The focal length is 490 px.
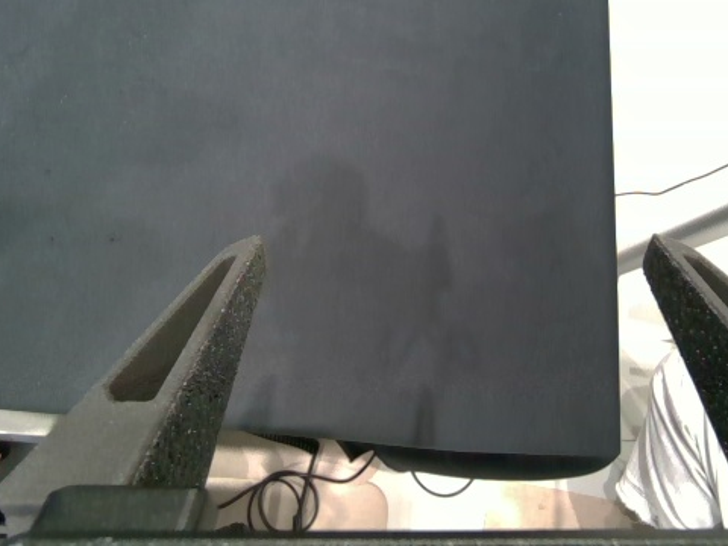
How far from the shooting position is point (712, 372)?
0.09m

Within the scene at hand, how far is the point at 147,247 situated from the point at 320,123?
14.7 cm

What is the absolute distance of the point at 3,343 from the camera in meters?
0.30

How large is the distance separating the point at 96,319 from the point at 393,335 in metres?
0.18

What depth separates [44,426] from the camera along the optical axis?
298mm

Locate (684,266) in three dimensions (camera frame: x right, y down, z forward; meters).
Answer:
(0.070, -0.002, 0.101)

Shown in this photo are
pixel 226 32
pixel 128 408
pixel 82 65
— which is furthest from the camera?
pixel 226 32

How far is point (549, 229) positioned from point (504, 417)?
151 mm

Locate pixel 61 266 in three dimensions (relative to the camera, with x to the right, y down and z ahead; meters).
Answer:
(-0.181, -0.004, 0.313)

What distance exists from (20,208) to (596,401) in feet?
1.33

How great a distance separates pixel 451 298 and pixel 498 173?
11.2cm

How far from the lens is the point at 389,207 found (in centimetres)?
36.2

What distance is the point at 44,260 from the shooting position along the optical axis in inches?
12.32

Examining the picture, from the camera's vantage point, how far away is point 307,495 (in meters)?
1.01

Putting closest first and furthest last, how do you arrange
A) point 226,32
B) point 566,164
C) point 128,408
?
point 128,408 → point 226,32 → point 566,164

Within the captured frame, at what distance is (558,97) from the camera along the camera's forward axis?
41.5cm

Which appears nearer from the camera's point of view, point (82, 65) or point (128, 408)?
point (128, 408)

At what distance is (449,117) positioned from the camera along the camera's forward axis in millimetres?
390

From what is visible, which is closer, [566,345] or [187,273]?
[187,273]

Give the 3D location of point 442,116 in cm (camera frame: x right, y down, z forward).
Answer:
(6.3, -12.5, 38.9)

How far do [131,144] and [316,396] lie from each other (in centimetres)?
20.5

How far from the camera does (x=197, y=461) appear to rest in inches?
3.48

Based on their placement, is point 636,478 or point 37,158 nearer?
point 37,158
